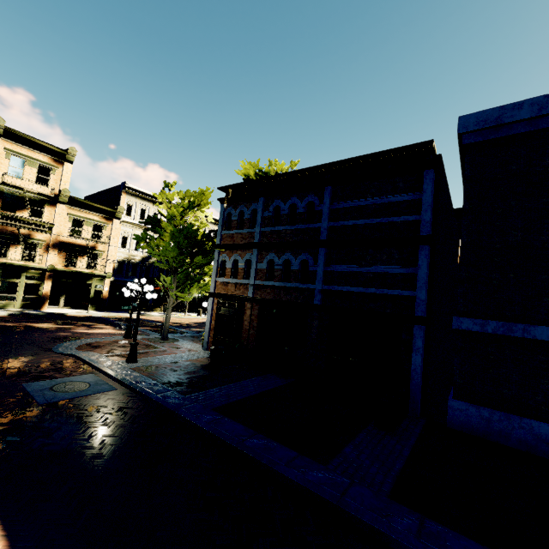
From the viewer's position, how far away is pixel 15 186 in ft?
75.1

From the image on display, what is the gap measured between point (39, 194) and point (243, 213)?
21.2 m

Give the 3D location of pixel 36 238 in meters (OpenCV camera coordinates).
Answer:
(-21.48, -3.29, 24.77)

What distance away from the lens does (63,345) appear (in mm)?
14047

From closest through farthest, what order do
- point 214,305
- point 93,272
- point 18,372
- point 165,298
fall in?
point 18,372 → point 214,305 → point 93,272 → point 165,298

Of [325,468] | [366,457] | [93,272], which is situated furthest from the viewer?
[93,272]

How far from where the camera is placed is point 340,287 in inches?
452

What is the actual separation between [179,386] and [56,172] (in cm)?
2697

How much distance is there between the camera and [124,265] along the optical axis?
31.5 m

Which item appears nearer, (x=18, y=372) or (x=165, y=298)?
(x=18, y=372)

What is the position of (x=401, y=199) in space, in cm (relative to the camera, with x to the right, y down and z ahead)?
(488, -289, 1059)

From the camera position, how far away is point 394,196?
10734 mm

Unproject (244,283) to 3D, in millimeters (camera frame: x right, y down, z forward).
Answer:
(-1600, 487, 14844)

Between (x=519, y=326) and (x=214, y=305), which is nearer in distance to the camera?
(x=519, y=326)

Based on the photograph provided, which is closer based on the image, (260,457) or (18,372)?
(260,457)

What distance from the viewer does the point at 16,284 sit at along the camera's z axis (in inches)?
938

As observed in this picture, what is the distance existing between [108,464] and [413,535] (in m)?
5.62

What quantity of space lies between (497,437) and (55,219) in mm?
33690

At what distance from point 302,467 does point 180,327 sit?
69.4 feet

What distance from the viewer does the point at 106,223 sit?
1148 inches

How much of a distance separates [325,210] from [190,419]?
953 centimetres

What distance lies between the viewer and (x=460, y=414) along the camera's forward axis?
28.3 ft

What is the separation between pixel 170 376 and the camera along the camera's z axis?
10.8m
